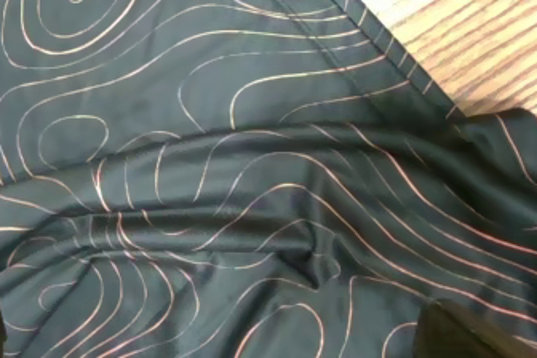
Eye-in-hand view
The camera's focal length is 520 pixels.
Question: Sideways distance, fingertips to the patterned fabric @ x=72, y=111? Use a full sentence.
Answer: The arm's lateral step to align the jaws with the patterned fabric @ x=72, y=111 is 73 mm to the left.

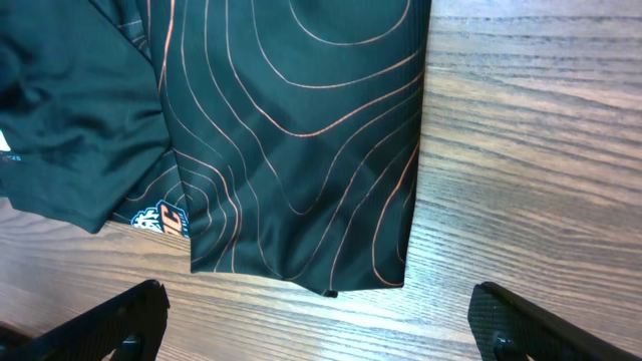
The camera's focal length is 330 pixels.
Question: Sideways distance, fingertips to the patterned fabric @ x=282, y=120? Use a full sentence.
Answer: The arm's lateral step to align the jaws with the patterned fabric @ x=282, y=120 is 22 mm to the left.

